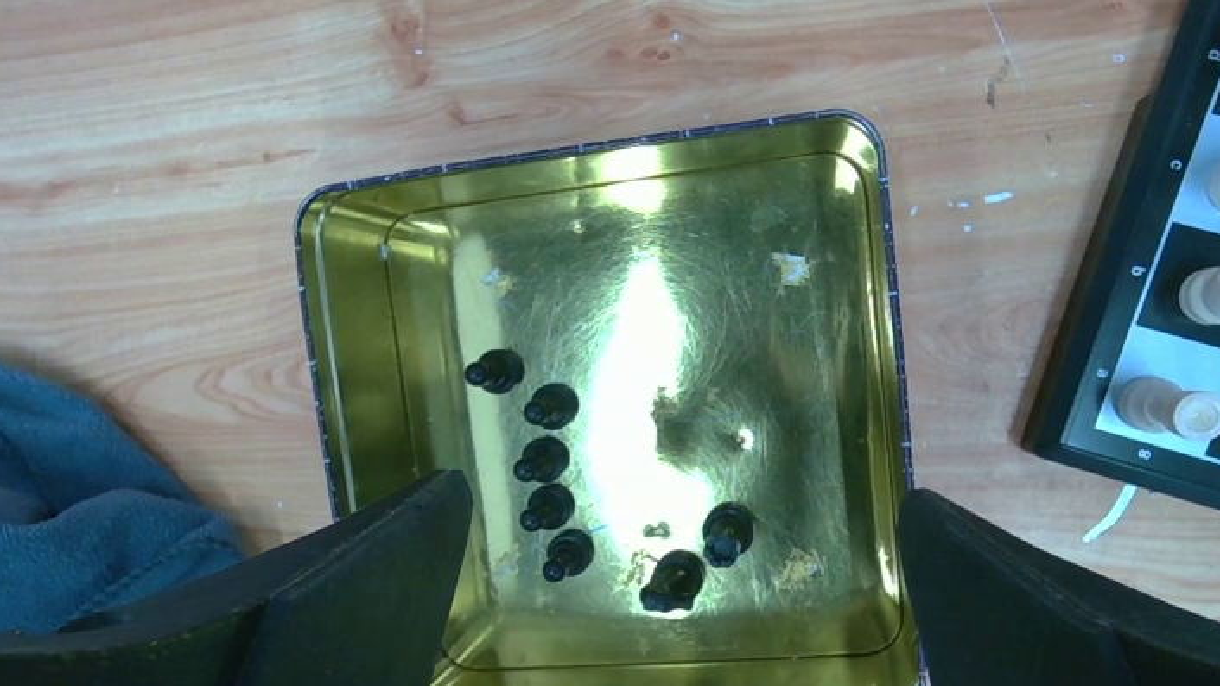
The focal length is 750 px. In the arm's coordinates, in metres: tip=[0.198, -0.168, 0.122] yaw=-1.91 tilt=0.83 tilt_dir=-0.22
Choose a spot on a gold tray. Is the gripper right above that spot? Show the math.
Gold tray: pixel (667, 261)
Going straight down, the gripper lands at: (724, 444)
Error right in the picture ≈ -0.021 m
Error up in the picture ≈ 0.062 m
Picture right, in the arm's axes = (cos(yaw), sin(yaw)) = (cos(-1.91), sin(-1.91)) = (-0.333, -0.943)
Picture up, in the arm's axes = (-sin(yaw), cos(yaw)) = (0.943, -0.333)
Move = error right * picture right + error up * picture up = -0.021 * (-0.333, -0.943) + 0.062 * (0.943, -0.333) = (0.065, -0.001) m
Target = tip + move = (0.198, -0.168) + (0.065, -0.001) = (0.263, -0.169) m
Distance to move = sqrt(0.065^2 + (-0.001)^2) = 0.065 m
Lined up (within 0.02 m)? 0.065 >= 0.02, so no
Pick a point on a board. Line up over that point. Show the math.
Board: pixel (1167, 235)
Going straight down, the gripper lands at: (724, 444)
Error right in the picture ≈ 0.131 m
Error up in the picture ≈ 0.067 m
Picture right, in the arm's axes = (cos(yaw), sin(yaw)) = (cos(-1.91), sin(-1.91)) = (-0.333, -0.943)
Picture up, in the arm's axes = (-sin(yaw), cos(yaw)) = (0.943, -0.333)
Move = error right * picture right + error up * picture up = 0.131 * (-0.333, -0.943) + 0.067 * (0.943, -0.333) = (0.020, -0.146) m
Target = tip + move = (0.198, -0.168) + (0.020, -0.146) = (0.218, -0.314) m
Distance to move = sqrt(0.020^2 + (-0.146)^2) = 0.147 m
Lined up already (within 0.02 m)? 0.147 >= 0.02, so no
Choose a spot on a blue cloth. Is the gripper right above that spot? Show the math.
Blue cloth: pixel (76, 529)
Going straight down, the gripper lands at: (724, 444)
Error right in the picture ≈ -0.213 m
Error up in the picture ≈ -0.031 m
Picture right, in the arm's axes = (cos(yaw), sin(yaw)) = (cos(-1.91), sin(-1.91)) = (-0.333, -0.943)
Picture up, in the arm's axes = (-sin(yaw), cos(yaw)) = (0.943, -0.333)
Move = error right * picture right + error up * picture up = -0.213 * (-0.333, -0.943) + (-0.031) * (0.943, -0.333) = (0.042, 0.211) m
Target = tip + move = (0.198, -0.168) + (0.042, 0.211) = (0.240, 0.043) m
Distance to move = sqrt(0.042^2 + 0.211^2) = 0.215 m
Lined up (within 0.02 m)? 0.215 >= 0.02, so no
